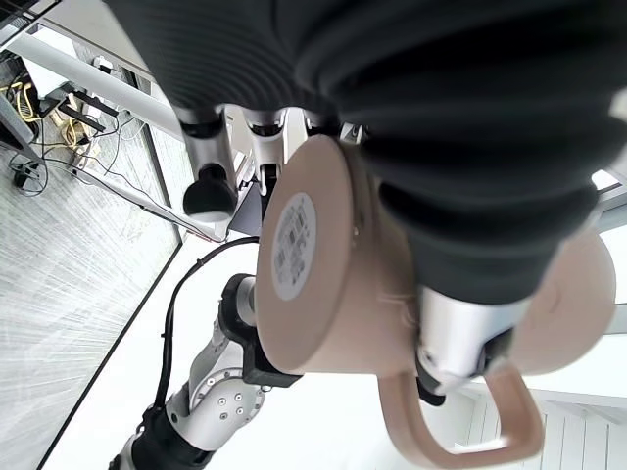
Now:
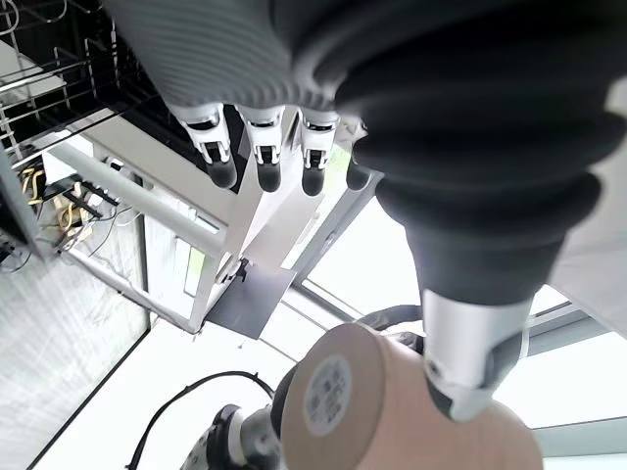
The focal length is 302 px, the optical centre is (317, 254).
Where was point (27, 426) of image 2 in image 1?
[94, 329]
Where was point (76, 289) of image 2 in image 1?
[103, 208]
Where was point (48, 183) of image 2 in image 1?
[41, 97]
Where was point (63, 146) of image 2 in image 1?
[39, 47]
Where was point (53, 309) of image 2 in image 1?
[87, 229]
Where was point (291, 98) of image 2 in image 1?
on the gripper
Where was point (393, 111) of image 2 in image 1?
on the gripper
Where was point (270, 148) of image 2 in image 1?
moved
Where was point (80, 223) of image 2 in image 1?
[86, 140]
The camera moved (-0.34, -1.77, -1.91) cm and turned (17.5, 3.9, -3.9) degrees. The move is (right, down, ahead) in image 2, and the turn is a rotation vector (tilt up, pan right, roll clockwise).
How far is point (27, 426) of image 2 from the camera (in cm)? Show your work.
Match in image 1: (94, 329)
Lens distortion: small
Corrected for the turn = (94, 329) rotated by (-17.5, -3.9, 3.9) degrees = (18, 427)
Shift in x = 18 − 27 = -9 px, too small to triangulate
Estimated depth ≈ 184.4 cm
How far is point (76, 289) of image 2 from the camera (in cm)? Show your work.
Match in image 1: (103, 208)
Lens distortion: small
Corrected for the turn = (103, 208) rotated by (-17.5, -3.9, 3.9) degrees = (73, 285)
Shift in y = 285 − 289 = -4 px, too small to triangulate
Estimated depth ≈ 150.8 cm
